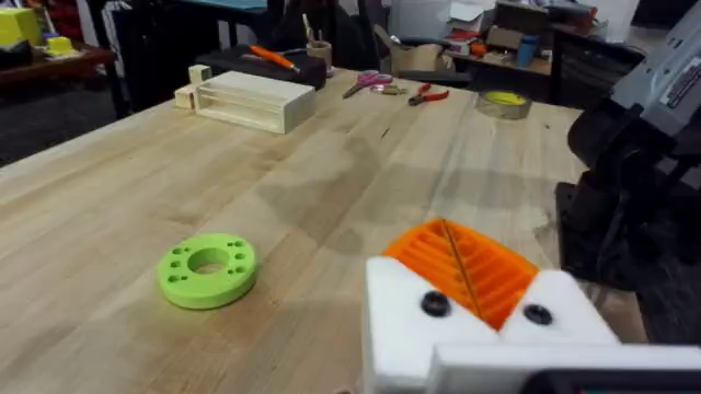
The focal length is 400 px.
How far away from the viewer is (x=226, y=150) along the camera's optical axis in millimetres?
611

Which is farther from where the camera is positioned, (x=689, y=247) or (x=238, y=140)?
(x=689, y=247)

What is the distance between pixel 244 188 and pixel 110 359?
25.9cm

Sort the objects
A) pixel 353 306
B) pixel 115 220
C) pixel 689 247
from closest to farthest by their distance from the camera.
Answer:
pixel 353 306 → pixel 115 220 → pixel 689 247

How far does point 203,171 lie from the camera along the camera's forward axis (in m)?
0.553

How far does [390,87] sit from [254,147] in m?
0.412

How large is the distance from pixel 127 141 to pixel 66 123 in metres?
2.654

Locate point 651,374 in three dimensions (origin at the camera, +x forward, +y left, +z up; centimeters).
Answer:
(8.5, -6.5, -3.7)

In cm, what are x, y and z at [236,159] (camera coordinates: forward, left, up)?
(58.9, 16.5, 6.2)

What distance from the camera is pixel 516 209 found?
51.8cm

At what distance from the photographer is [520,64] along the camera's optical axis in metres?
2.235

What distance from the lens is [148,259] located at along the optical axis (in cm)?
40.1

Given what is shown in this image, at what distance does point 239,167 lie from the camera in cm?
56.8

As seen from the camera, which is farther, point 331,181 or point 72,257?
point 331,181

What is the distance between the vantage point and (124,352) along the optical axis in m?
0.312

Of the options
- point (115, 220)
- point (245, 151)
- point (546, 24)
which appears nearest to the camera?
point (115, 220)

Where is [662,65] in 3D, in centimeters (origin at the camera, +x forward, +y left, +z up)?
(35.1, -27.7, 12.0)

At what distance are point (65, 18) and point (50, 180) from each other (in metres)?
3.251

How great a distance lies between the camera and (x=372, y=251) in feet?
1.417

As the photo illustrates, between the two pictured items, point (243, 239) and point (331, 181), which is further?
point (331, 181)

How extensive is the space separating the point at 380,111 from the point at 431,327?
2.332ft

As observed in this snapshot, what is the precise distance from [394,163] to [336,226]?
0.183 meters

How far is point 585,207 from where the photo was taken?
0.448 m
